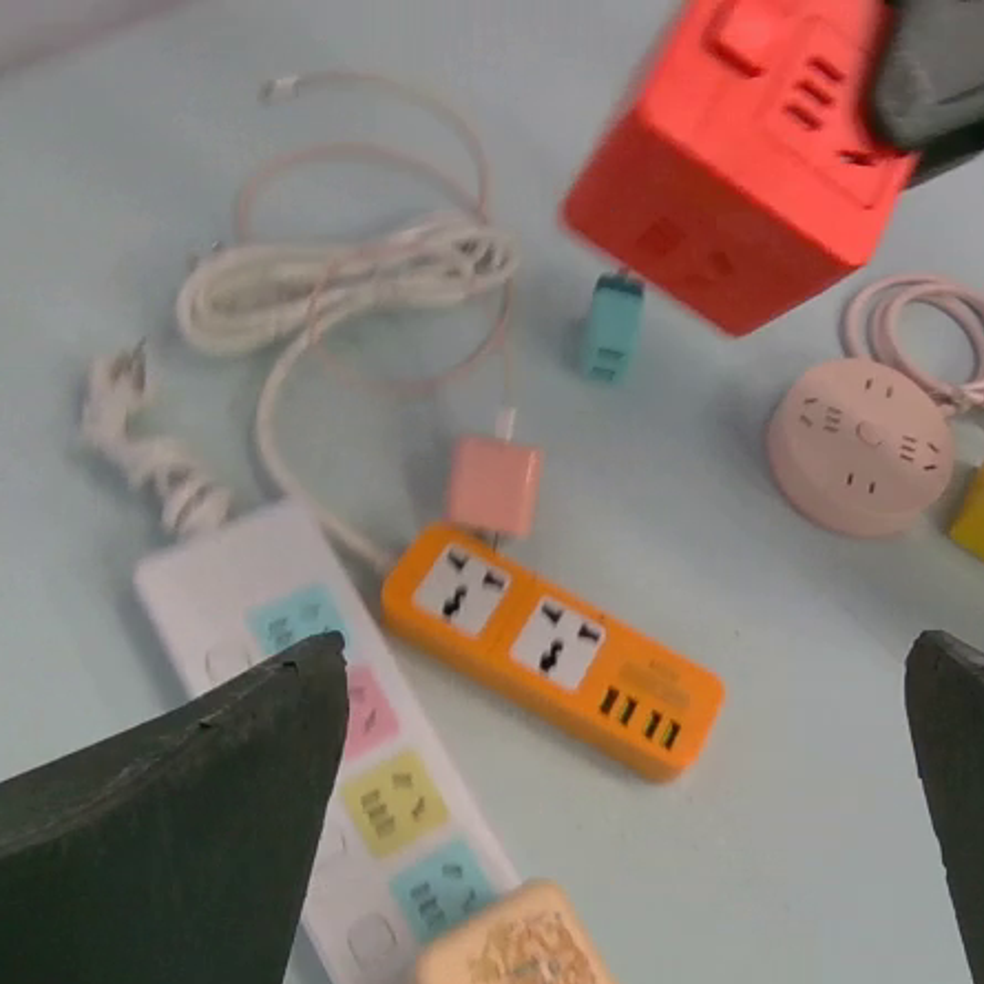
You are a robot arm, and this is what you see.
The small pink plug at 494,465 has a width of 4.0 cm.
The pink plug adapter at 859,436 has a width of 9.8 cm.
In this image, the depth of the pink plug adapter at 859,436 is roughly 51.9 cm.
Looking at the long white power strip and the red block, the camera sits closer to the red block.
